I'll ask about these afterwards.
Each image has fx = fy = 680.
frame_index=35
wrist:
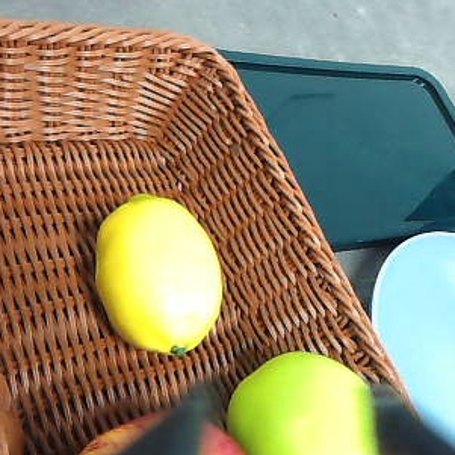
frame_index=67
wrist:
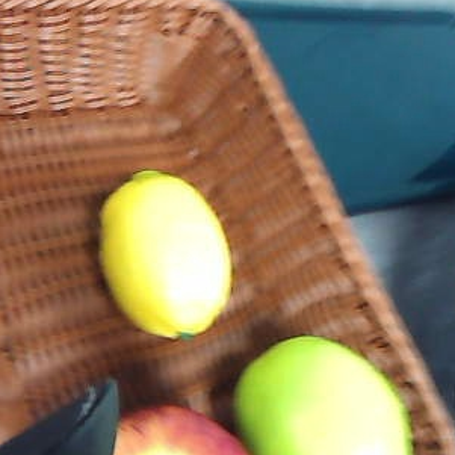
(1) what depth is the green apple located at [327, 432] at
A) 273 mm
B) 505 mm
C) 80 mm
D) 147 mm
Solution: A
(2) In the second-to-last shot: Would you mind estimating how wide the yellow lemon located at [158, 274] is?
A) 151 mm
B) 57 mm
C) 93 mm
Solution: B
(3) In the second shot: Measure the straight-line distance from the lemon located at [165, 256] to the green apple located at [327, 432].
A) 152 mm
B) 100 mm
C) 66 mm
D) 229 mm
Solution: B
